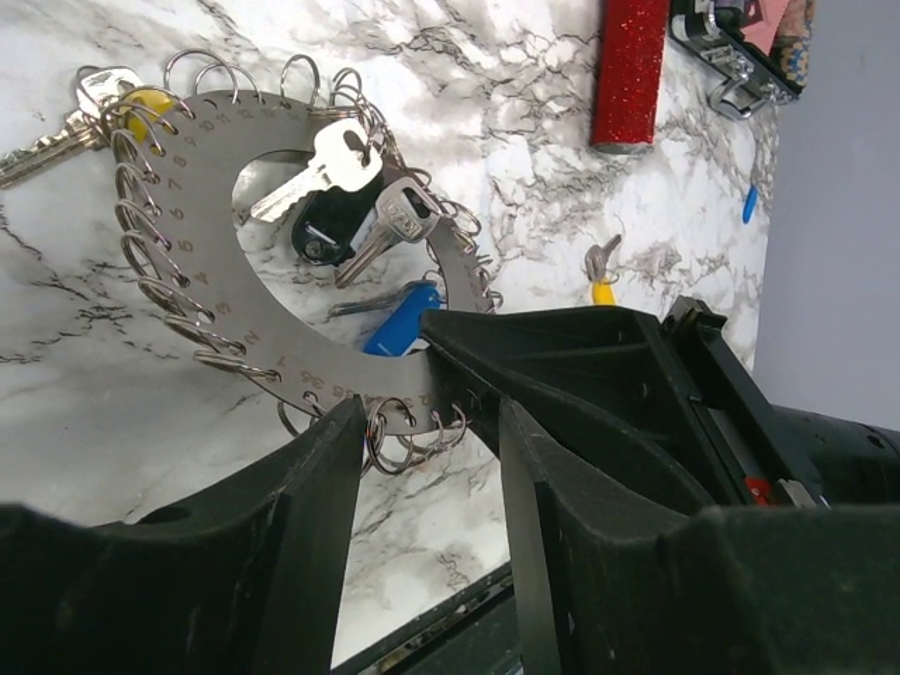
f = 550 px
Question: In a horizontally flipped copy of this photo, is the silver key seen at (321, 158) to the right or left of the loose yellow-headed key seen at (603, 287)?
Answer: right

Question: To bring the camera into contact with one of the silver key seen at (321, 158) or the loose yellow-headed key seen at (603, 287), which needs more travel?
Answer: the loose yellow-headed key

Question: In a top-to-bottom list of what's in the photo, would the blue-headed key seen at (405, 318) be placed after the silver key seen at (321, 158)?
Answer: yes

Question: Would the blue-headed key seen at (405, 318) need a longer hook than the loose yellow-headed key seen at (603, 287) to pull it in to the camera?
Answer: no

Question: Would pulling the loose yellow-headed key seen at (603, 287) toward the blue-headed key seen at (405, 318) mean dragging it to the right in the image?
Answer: no

